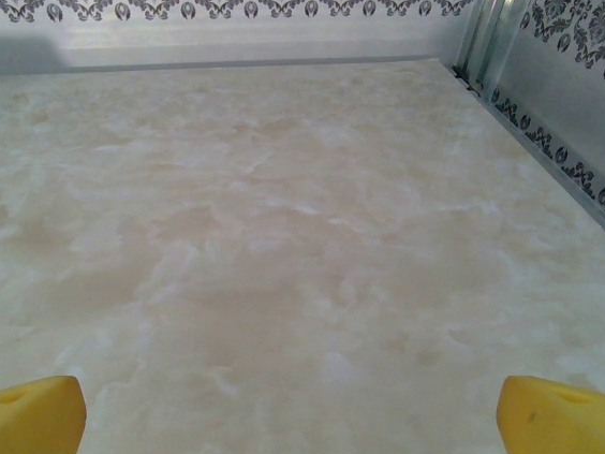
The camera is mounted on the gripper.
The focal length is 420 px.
Q1. How far is the surface at <503, 58> from me, looking through this camera?
A1. Around 45.6cm.

Q2. Distance between the surface at <254, 257> and the surface at <260, 327> please
A2. Around 4.6cm.

Q3. Q: distance between the surface at <126, 392> and the surface at <256, 279>?
A3. Around 8.1cm.

Q4. camera to the surface at <256, 279> distance pls
A4. Around 22.1cm.

Q5. Need to know the nearer one: the surface at <403, 114> or the surface at <126, 392>.
A5. The surface at <126, 392>.

